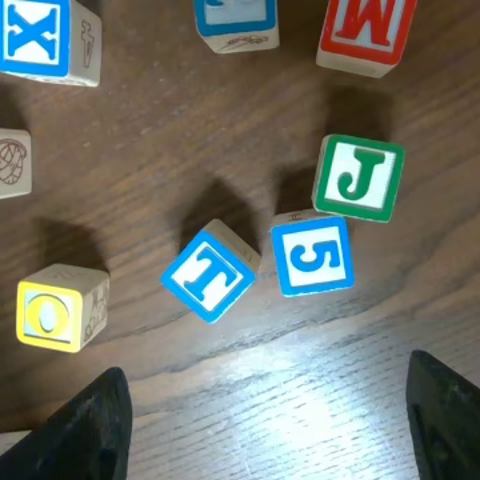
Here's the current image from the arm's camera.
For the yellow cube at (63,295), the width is 4 centimeters.
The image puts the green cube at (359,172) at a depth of 17 centimeters.
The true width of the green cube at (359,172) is 3 centimeters.
